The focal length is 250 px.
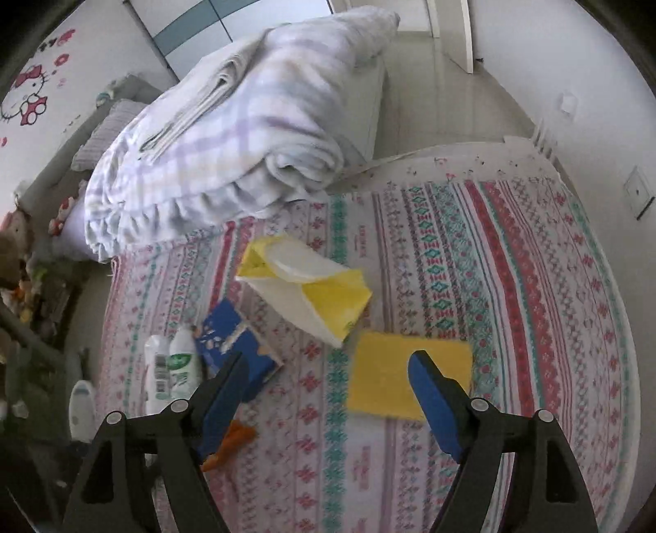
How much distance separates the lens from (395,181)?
284 mm

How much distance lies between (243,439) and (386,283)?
201mm

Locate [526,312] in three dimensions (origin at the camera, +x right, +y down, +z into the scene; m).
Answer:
(0.178, 0.023, 0.178)

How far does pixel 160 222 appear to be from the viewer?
0.28 metres

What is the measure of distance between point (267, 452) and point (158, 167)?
35.5 cm

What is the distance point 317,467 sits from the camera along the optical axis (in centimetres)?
17.4

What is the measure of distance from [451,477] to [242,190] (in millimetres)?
338

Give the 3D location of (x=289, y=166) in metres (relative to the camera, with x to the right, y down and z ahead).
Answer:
(-0.037, -0.107, 0.206)

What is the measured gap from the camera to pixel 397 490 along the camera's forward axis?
0.486 feet

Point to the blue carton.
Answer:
[233, 348]

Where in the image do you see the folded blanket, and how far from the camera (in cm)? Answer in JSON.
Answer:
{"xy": [230, 135], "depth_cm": 19.5}

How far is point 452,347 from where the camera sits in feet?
0.54

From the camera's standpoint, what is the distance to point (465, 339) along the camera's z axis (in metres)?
0.19

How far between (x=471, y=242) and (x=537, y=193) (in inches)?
5.34

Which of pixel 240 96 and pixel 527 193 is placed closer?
pixel 240 96

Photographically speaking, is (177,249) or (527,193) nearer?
(527,193)

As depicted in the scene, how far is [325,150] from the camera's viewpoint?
19.0cm

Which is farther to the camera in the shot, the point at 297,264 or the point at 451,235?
the point at 451,235

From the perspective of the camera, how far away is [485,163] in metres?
0.26
